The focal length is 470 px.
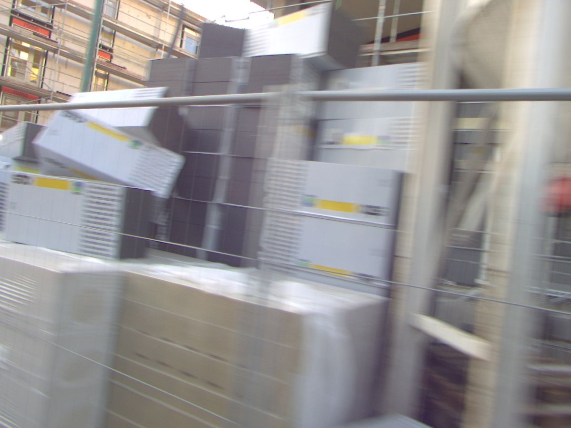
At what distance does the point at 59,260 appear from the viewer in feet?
10.2

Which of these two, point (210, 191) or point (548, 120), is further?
point (210, 191)

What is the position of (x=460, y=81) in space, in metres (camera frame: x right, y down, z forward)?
(0.45, -0.33, 1.22)

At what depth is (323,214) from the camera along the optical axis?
3.51 metres

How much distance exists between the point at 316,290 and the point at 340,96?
1953 millimetres

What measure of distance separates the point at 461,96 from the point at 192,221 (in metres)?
3.13

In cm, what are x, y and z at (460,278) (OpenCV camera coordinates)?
(310, 110, 827)

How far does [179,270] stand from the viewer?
125 inches

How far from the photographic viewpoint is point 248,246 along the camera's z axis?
12.8 feet

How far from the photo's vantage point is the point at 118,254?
10.6ft

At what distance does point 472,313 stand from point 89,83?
6.94 metres

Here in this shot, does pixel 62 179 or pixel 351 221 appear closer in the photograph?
pixel 351 221

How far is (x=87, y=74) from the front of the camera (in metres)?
5.57

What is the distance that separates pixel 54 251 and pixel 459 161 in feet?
9.90

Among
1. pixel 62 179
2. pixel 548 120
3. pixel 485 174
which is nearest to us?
pixel 548 120

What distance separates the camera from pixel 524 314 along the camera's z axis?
2036mm

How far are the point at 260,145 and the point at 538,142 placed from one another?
228 centimetres

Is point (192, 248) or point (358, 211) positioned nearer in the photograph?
point (358, 211)

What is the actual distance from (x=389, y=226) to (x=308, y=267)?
0.69 metres

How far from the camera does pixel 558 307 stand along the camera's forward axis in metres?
2.50

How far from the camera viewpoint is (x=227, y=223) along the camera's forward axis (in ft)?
13.2

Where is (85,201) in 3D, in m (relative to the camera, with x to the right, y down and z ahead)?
(-1.40, -0.08, 3.30)

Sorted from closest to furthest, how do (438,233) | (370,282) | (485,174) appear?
(438,233), (370,282), (485,174)
